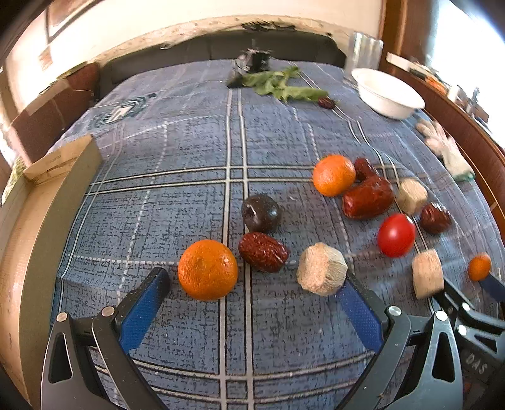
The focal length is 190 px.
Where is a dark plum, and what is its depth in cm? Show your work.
Pixel: (261, 213)
Opposite edges: (241, 210), (281, 216)
Apparent size = √((281 − 241)² + (216 − 210)²) = 40 px
Real size ≈ 2.6 cm
Depth = focal length × real size / apparent size = 190 × 2.6 / 40 = 12.3 cm
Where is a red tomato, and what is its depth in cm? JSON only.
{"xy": [396, 235], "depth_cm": 10.0}
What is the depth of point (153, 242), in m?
0.124
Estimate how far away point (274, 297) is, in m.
0.104
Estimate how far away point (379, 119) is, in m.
0.226
